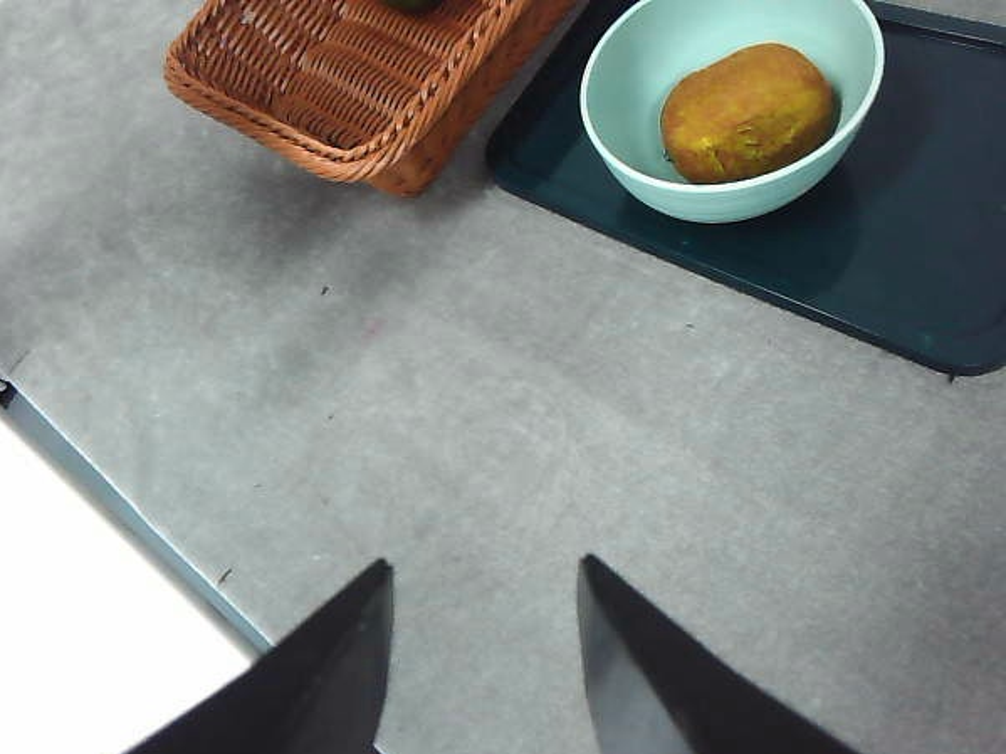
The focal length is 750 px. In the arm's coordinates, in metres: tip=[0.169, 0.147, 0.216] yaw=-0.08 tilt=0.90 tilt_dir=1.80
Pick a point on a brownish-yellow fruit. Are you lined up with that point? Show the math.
Brownish-yellow fruit: pixel (749, 113)
Spot straight below the gripper: (663, 702)
Offset right in the image ~ 0.065 m
Offset up in the image ~ 0.221 m
Image right, in the arm's axes = (cos(yaw), sin(yaw)) = (cos(-0.08), sin(-0.08)) = (0.997, -0.080)
Image up, in the arm's axes = (-sin(yaw), cos(yaw)) = (0.080, 0.997)
Move = offset right * image right + offset up * image up = 0.065 * (0.997, -0.080) + 0.221 * (0.080, 0.997) = (0.082, 0.215) m
Target = tip + move = (0.169, 0.147) + (0.082, 0.215) = (0.251, 0.362) m
Distance to move = sqrt(0.082**2 + 0.215**2) = 0.230 m
Lined up (within 0.02 m)? 0.230 >= 0.02, so no
